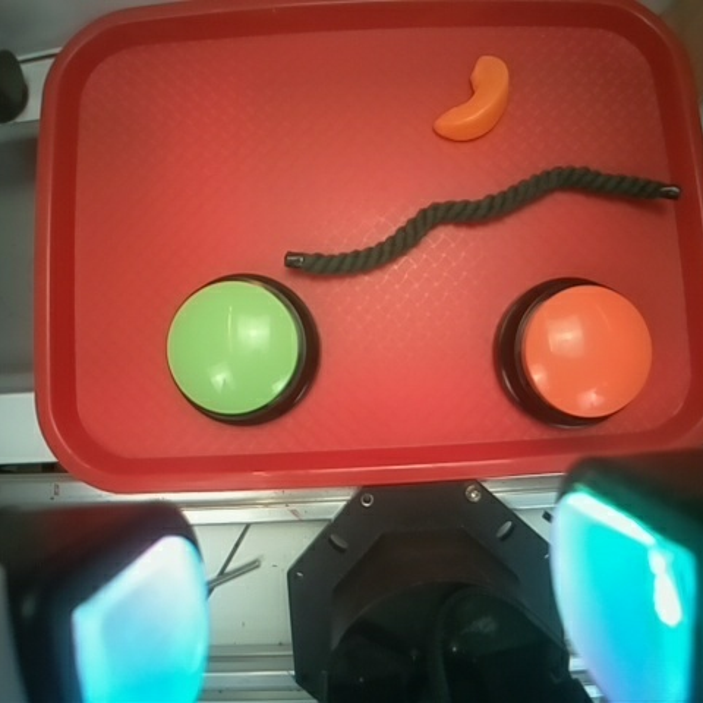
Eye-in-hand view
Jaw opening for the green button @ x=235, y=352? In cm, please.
6.9
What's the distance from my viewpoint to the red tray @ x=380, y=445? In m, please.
0.284
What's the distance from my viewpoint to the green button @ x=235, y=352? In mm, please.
249
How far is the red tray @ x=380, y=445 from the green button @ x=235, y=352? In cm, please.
9.9
